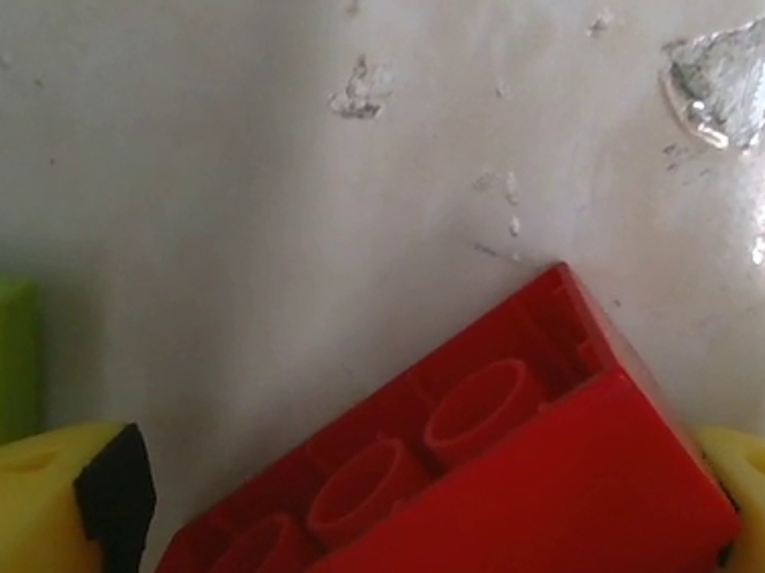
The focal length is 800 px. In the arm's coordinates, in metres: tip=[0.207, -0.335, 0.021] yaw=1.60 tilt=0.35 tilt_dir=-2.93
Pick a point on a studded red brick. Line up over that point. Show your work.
Studded red brick: pixel (452, 513)
Going straight down, the gripper lands at: (402, 465)
Offset right in the picture ~ 0.006 m
Offset up in the picture ~ 0.009 m (measured in the arm's xy plane; from this camera angle, the point appears below the landing spot)
Picture right, in the arm's axes = (cos(yaw), sin(yaw)) = (cos(1.60), sin(1.60)) = (-0.029, 1.000)
Picture up, in the arm's axes = (-sin(yaw), cos(yaw)) = (-1.000, -0.029)
Move = offset right * picture right + offset up * picture up = 0.006 * (-0.029, 1.000) + 0.009 * (-1.000, -0.029) = (-0.009, 0.006) m
New position = tip + move = (0.207, -0.335) + (-0.009, 0.006) = (0.198, -0.329) m
Length of the move = sqrt((-0.009)**2 + 0.006**2) = 0.011 m
Lined up before moving (within 0.02 m)? 0.011 < 0.02, so yes
